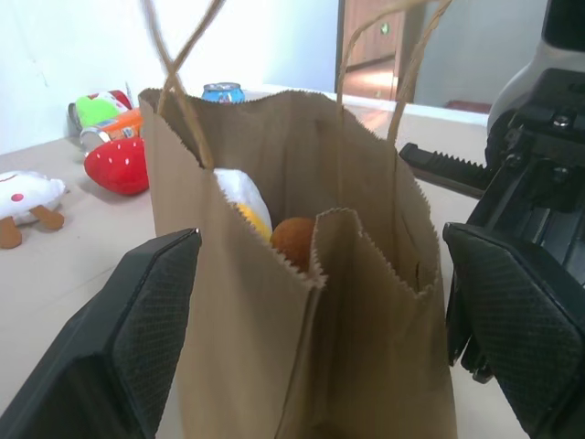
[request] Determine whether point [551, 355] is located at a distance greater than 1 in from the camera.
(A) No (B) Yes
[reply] (B)
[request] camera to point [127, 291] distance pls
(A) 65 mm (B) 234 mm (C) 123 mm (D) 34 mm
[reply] (A)
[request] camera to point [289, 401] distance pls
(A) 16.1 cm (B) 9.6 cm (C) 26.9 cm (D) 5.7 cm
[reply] (B)
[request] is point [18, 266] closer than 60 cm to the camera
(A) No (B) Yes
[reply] (B)
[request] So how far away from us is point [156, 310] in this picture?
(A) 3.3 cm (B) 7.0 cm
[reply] (B)
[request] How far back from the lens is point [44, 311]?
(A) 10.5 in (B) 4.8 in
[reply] (A)
